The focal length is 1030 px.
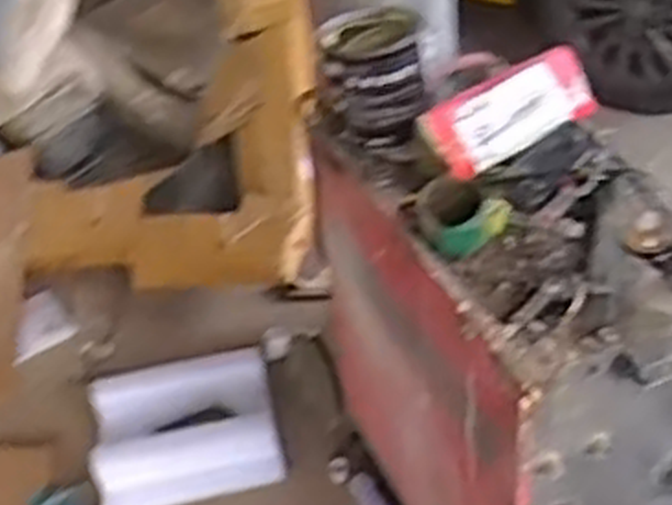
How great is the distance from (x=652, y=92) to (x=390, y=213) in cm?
161.0

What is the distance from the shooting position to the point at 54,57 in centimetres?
264.9

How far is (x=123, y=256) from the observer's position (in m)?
2.38

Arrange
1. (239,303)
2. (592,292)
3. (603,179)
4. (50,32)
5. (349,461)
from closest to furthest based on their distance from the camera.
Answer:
(592,292) < (603,179) < (349,461) < (239,303) < (50,32)

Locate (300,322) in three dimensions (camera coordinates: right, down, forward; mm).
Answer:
(-80, 157, 2300)

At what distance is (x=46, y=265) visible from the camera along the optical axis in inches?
94.00

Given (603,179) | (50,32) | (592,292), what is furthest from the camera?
(50,32)

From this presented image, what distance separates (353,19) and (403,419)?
0.59 m

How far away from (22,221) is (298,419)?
918 mm

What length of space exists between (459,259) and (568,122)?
295mm

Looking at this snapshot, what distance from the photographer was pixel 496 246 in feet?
4.30

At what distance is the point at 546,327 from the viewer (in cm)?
117.8

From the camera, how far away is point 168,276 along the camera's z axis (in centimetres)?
222.3

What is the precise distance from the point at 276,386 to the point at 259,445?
127 millimetres

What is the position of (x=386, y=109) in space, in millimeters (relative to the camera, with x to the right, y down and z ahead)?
(69, -195, 1417)

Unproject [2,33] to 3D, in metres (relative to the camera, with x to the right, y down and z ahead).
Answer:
(-0.824, -0.539, 2.591)

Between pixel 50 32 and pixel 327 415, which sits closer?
pixel 327 415

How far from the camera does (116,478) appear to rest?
1.93 metres

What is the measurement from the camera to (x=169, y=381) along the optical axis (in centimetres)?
202.2

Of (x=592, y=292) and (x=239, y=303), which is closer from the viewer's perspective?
(x=592, y=292)

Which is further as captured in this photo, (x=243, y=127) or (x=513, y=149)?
(x=243, y=127)

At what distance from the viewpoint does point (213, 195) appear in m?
2.45

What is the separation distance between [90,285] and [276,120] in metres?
0.57
